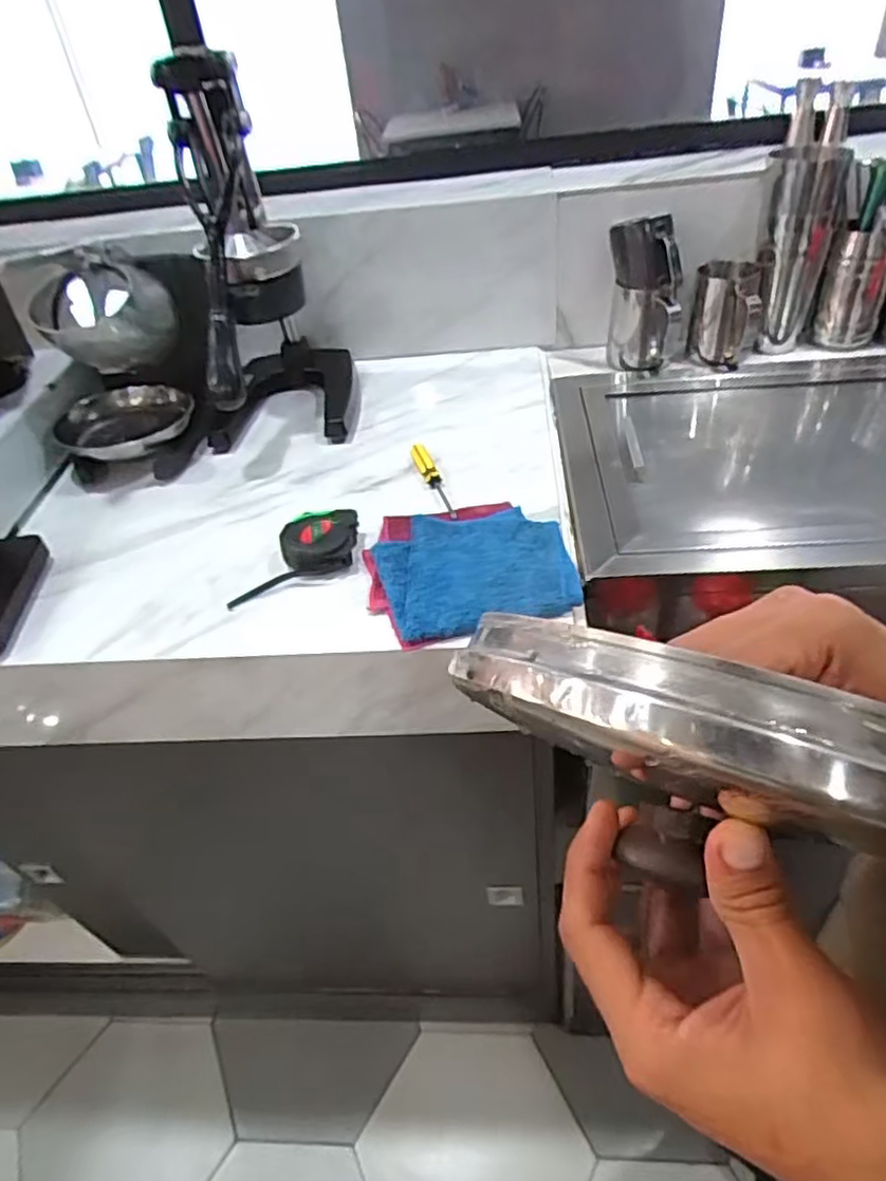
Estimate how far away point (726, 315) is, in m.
0.88
